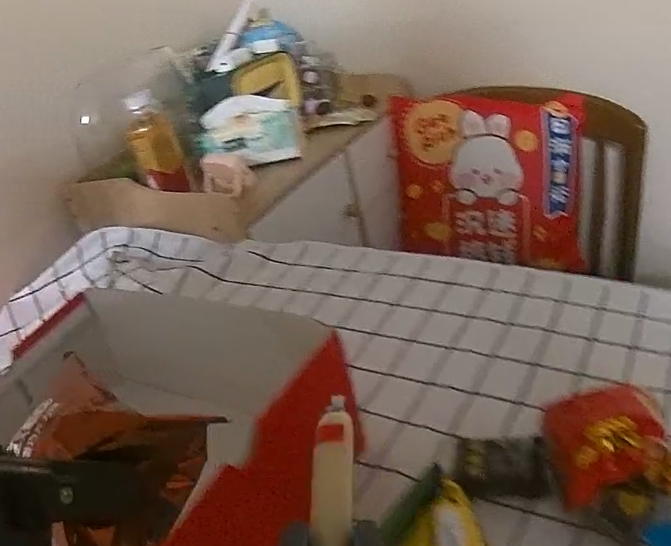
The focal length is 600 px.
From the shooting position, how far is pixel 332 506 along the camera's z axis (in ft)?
0.413

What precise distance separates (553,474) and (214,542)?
21.3cm

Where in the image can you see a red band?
[333,432]

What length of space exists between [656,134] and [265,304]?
0.822m

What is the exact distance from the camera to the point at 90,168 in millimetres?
858

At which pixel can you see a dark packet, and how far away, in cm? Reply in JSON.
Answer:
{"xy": [505, 466], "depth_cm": 35.3}

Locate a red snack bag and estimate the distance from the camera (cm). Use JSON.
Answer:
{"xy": [606, 446], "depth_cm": 31.5}

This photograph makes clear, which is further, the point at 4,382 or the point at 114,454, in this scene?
the point at 4,382

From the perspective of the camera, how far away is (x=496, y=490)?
1.149 feet

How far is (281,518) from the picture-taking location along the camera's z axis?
0.342 meters

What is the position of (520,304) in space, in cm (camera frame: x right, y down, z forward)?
(17.2, 2.6, 54.1)

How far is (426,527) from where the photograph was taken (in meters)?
0.321

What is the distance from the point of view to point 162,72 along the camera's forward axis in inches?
35.56

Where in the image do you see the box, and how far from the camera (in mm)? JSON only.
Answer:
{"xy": [280, 426], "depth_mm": 337}

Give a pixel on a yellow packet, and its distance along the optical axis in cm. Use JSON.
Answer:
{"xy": [449, 531], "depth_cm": 31.3}

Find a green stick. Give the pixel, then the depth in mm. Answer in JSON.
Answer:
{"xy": [413, 498], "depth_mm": 324}

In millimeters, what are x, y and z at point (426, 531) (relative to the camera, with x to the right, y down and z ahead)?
(53, 148, 321)

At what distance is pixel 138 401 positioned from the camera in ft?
1.737

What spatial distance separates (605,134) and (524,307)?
24.05 inches

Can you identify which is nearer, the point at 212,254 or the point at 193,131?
the point at 212,254

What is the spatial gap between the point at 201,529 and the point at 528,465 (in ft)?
0.678

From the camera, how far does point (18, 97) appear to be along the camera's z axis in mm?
805

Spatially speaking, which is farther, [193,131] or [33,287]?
[193,131]
